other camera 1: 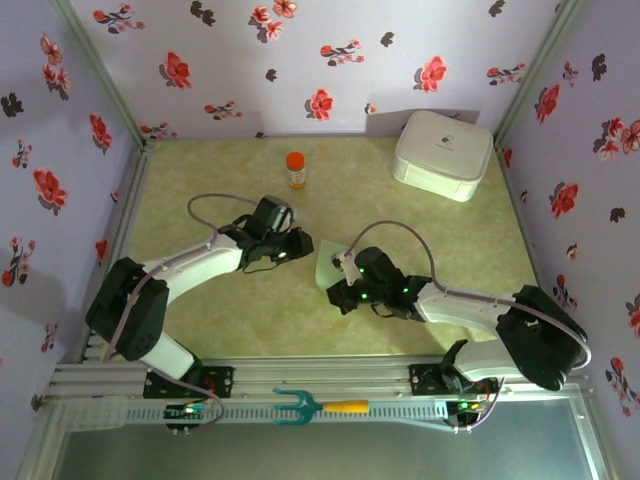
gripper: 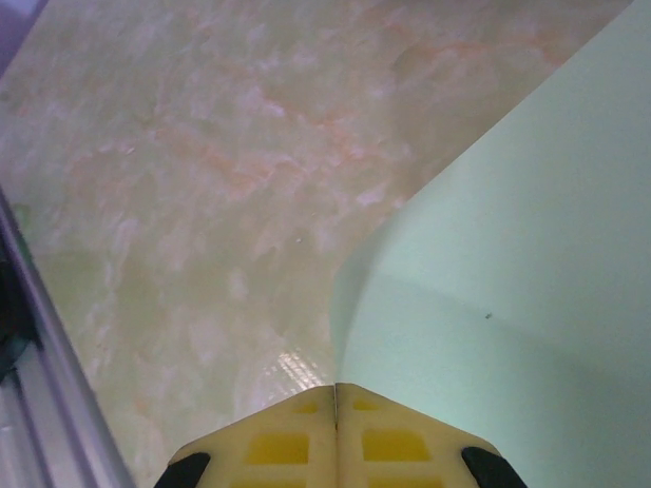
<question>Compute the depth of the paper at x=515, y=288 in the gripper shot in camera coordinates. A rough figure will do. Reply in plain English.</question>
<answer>The paper at x=515, y=288 in the gripper shot has a depth from the camera of 13 centimetres.</answer>
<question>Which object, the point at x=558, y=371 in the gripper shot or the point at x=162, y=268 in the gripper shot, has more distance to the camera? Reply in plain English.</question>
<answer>Between the point at x=558, y=371 in the gripper shot and the point at x=162, y=268 in the gripper shot, the object deeper in the scene is the point at x=162, y=268 in the gripper shot.</answer>
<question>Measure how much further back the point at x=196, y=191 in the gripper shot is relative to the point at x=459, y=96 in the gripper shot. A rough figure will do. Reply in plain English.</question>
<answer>The depth gap between the point at x=459, y=96 in the gripper shot and the farther point at x=196, y=191 in the gripper shot is 7 centimetres.</answer>
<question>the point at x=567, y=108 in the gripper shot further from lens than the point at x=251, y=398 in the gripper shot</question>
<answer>no</answer>
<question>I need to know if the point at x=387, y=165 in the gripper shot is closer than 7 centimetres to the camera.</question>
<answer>no</answer>
